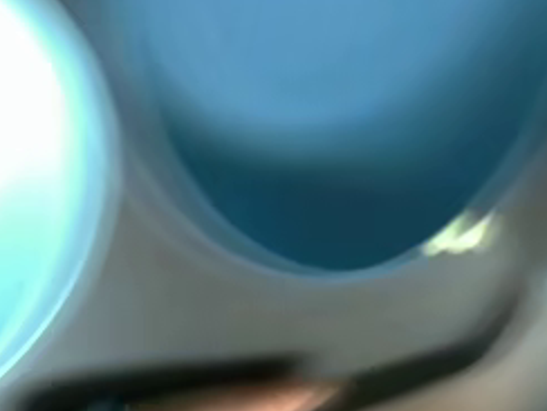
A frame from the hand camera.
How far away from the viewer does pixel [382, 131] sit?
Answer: 281mm, roughly.
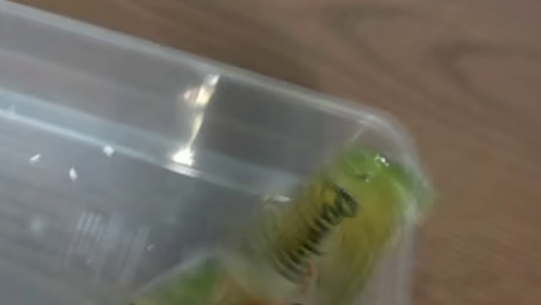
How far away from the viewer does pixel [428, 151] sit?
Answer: 327mm, roughly.
